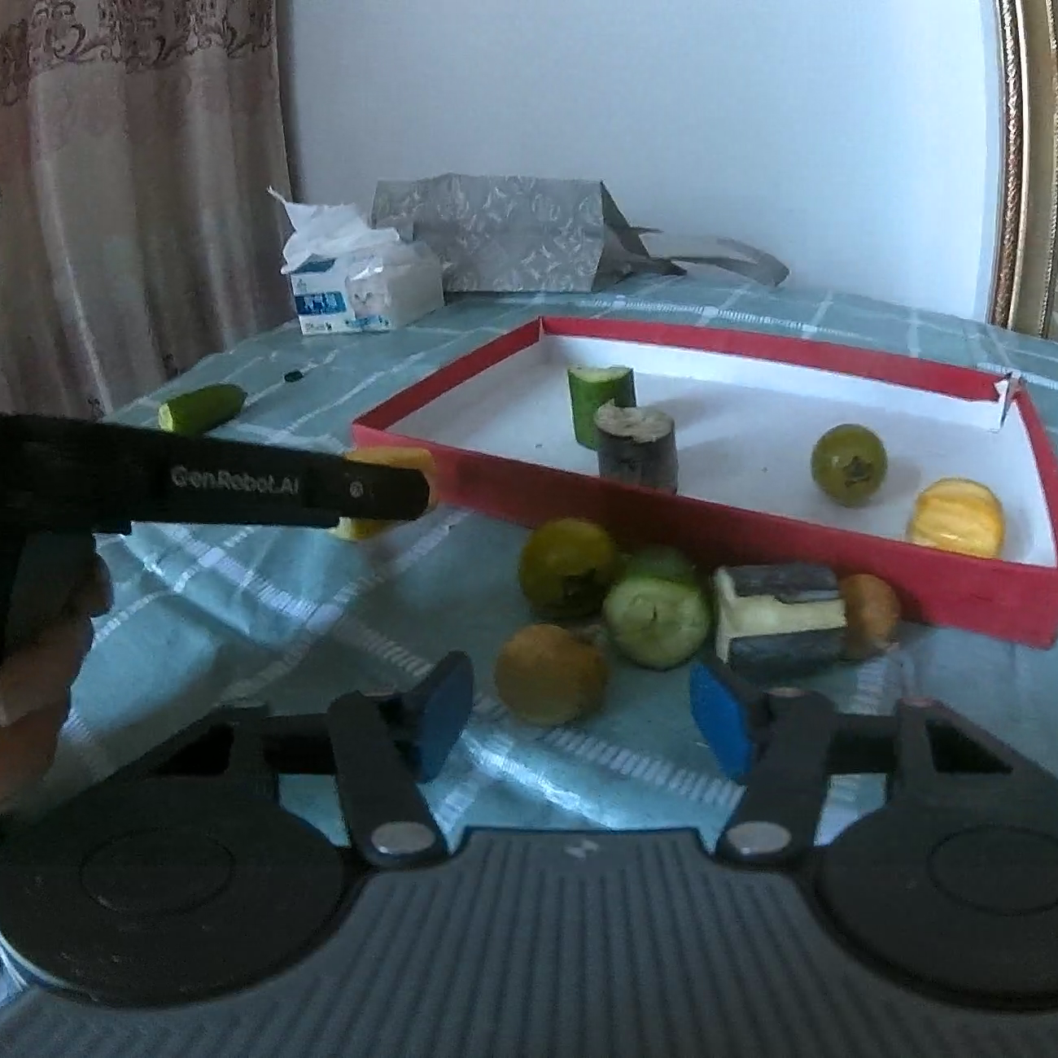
Prompt: Estimate the camera's range to the brown round fruit near x=551, y=674.
Options: 16.2 centimetres | 10.9 centimetres
Response: 16.2 centimetres

Prompt: Estimate the distance that separates the green-yellow fruit near x=569, y=566 and the brown round fruit near x=551, y=674.
Options: 2.8 centimetres | 4.2 centimetres
Response: 4.2 centimetres

Prompt: Can you tell whether the brown round fruit near x=551, y=674 is broader than 5.7 centimetres?
Options: No | Yes
Response: No

Prompt: How far is it from the small brown fruit near x=872, y=615 over to the cucumber chunk near x=657, y=611?
Options: 3.5 centimetres | 6.8 centimetres
Response: 6.8 centimetres

